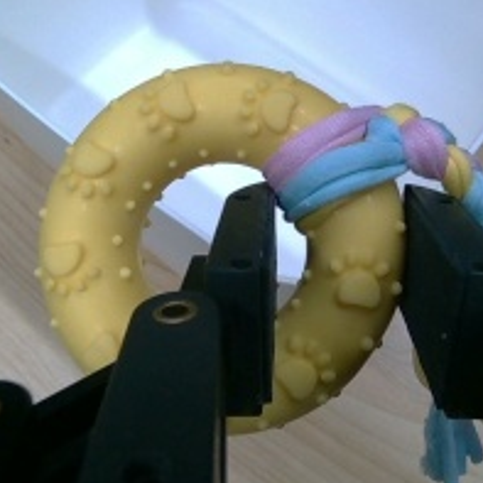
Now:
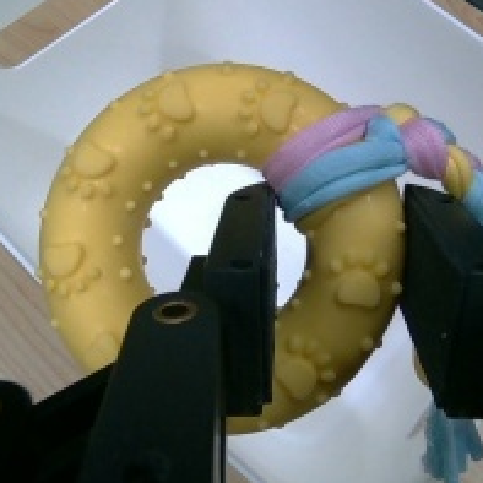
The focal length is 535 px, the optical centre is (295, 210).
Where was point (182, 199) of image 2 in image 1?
hidden
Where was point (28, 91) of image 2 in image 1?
[18, 9]
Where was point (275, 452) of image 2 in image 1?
hidden
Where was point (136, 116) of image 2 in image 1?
moved
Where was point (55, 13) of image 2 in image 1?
out of view
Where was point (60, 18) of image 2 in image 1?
out of view
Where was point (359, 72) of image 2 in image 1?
out of view
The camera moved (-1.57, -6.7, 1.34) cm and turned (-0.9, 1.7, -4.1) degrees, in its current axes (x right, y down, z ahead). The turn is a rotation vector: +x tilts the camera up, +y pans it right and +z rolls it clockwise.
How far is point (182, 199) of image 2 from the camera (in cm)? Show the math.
Match in image 1: hidden, so can't triangulate
Depth by eye ≈ 33.6 cm
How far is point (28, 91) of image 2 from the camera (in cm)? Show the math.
Match in image 1: (18, 9)
Lens distortion: small
With the camera's turn undone = (18, 9) rotated by (0.9, -1.7, 4.1) degrees = (12, -24)
Disparity in y = -24 − 91 = -115 px
Pixels from centre = -24 − 210 = -234 px
Depth = (focal length × move down − pixels from centre × move ahead) ÷ disparity = (535 × (-6.7) − (-234) × 1.34) ÷ (-115) = (-3584.5 − (-313.56)) ÷ (-115) = -3270.94 ÷ (-115) = 28.4 cm
